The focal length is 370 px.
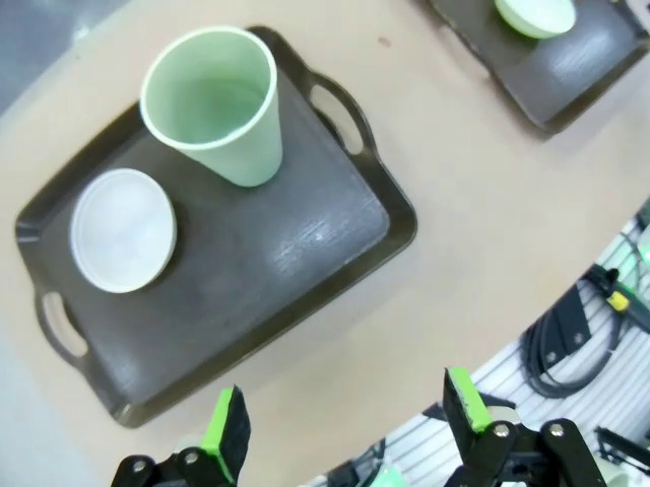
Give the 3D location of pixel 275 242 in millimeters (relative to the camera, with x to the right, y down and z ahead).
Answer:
(-42, -8, 360)

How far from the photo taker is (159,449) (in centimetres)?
33.6

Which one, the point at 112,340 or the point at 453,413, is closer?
the point at 453,413

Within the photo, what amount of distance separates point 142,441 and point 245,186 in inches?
11.71

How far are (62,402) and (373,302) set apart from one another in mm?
368

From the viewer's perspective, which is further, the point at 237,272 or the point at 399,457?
the point at 399,457

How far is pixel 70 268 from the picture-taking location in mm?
331

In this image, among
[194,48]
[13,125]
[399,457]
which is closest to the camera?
[194,48]

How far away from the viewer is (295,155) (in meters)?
0.37

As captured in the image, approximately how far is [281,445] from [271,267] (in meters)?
0.19

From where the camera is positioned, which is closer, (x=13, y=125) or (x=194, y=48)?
(x=194, y=48)

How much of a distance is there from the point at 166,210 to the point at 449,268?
0.30 m

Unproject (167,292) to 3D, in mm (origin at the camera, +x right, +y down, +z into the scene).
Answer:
(-150, 41, 343)

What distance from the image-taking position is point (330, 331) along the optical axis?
1.202ft

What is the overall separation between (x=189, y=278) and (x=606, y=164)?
0.59m

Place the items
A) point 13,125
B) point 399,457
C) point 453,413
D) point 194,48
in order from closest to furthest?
1. point 453,413
2. point 194,48
3. point 13,125
4. point 399,457

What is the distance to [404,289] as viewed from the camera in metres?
0.38

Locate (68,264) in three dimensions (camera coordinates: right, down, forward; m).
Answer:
(-0.267, 0.014, 0.331)

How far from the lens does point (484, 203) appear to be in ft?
1.30

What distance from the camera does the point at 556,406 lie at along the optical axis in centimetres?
52.8

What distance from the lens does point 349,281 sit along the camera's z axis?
0.36 meters

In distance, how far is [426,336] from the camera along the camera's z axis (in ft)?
1.25

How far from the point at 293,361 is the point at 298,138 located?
228 millimetres
